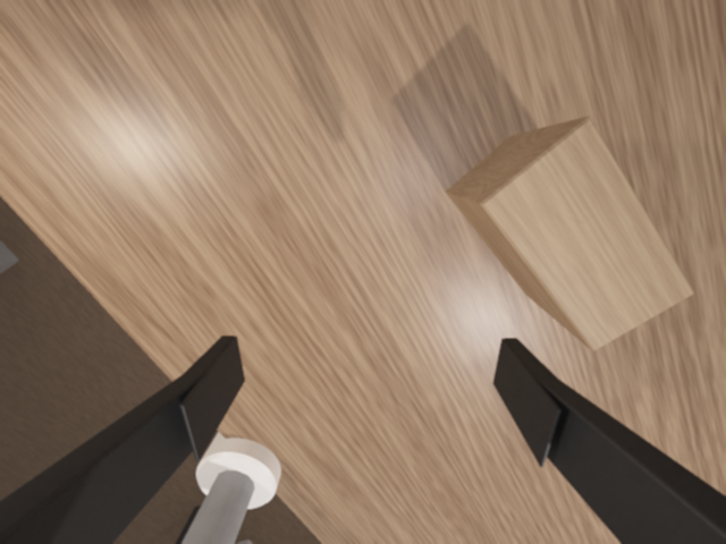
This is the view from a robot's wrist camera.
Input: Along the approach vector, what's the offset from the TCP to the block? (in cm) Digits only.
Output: 5.2
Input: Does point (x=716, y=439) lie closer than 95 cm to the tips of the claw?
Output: Yes.
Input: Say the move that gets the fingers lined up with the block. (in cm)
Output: 10.3 to the right, 3.9 up
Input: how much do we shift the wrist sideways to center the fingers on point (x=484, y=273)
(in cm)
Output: 9.8 to the right
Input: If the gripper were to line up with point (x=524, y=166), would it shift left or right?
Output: right
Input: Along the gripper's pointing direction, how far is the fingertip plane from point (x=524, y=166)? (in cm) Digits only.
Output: 5.7
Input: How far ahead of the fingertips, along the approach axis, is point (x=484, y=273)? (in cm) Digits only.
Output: 13.4
